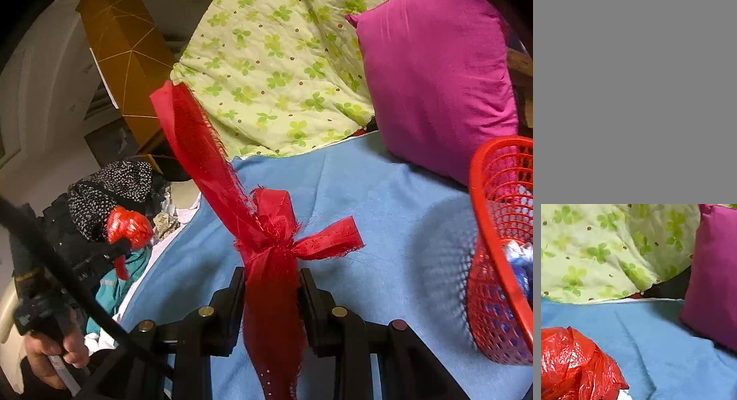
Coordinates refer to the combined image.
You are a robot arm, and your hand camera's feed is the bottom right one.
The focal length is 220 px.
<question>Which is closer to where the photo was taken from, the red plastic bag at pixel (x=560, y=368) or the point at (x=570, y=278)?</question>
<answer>The closer one is the red plastic bag at pixel (x=560, y=368).</answer>
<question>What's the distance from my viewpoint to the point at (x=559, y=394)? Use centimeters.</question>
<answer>Around 9.7 centimetres.</answer>
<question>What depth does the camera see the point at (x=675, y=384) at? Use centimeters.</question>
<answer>It's roughly 40.0 centimetres from the lens.</answer>
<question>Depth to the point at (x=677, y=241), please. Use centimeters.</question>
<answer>It's about 83.6 centimetres away.</answer>
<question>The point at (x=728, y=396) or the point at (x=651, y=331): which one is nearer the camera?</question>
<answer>The point at (x=728, y=396) sits closer.</answer>
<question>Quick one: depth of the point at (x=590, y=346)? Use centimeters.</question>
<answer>I'd estimate 12.0 centimetres.</answer>
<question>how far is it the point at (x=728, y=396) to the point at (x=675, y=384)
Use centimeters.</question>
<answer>It's about 11.8 centimetres.</answer>
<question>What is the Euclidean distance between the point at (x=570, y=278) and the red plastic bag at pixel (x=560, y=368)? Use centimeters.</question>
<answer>Straight line: 79.6 centimetres.</answer>
